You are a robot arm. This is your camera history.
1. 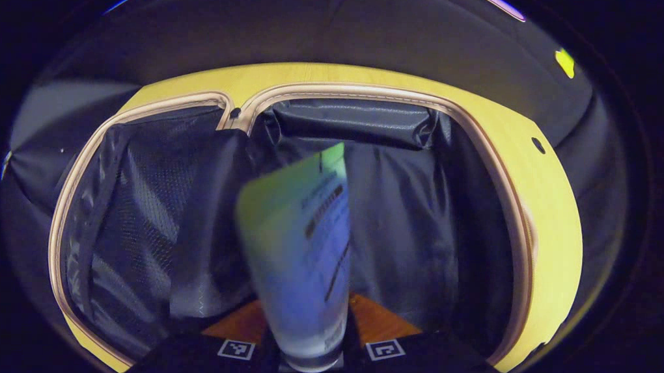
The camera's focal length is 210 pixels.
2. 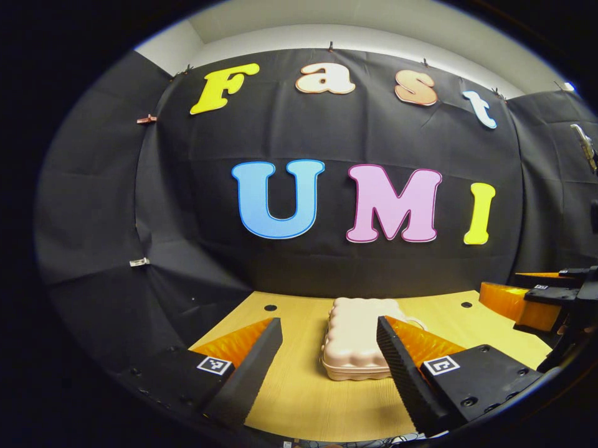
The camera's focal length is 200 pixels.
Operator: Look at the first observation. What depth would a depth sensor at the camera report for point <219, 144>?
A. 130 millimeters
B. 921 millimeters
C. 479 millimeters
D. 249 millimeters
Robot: A.
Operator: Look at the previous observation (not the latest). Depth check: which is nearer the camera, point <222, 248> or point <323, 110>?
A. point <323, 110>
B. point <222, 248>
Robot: B.
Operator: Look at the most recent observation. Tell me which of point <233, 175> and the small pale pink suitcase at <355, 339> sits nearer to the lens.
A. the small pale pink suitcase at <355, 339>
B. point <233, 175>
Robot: A.
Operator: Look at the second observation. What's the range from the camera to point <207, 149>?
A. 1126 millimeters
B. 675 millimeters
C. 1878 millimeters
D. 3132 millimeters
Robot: B.
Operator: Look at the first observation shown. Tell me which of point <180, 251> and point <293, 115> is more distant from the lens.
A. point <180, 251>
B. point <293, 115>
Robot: B.
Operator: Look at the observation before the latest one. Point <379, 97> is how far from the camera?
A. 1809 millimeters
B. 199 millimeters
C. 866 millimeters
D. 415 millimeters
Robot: B.
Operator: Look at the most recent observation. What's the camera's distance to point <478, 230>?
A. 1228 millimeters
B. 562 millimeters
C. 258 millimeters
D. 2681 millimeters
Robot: B.
